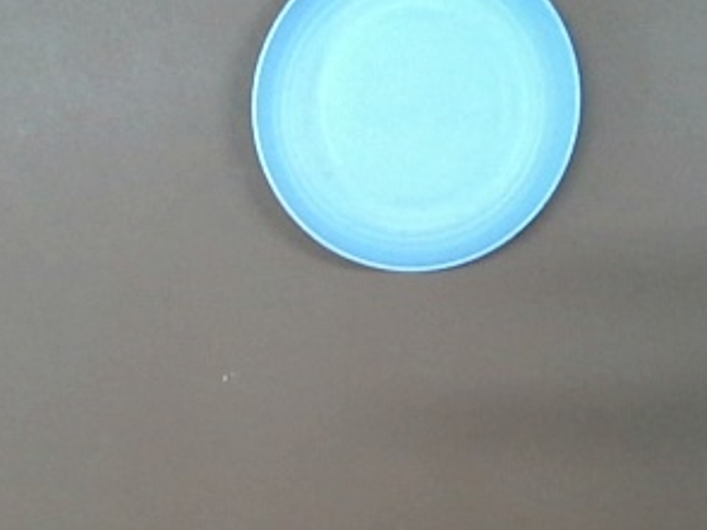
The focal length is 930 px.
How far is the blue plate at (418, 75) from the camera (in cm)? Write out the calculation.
Real size: about 19.8 cm
Opposite edges: (252, 103), (578, 103)
Size in the image = 578 - 252 = 326 px
Depth = focal length * real size / size in the image = 930 * 19.8 / 326 = 56.5 cm
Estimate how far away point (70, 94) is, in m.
0.600
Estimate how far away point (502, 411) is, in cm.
62.9
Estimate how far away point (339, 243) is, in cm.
59.3
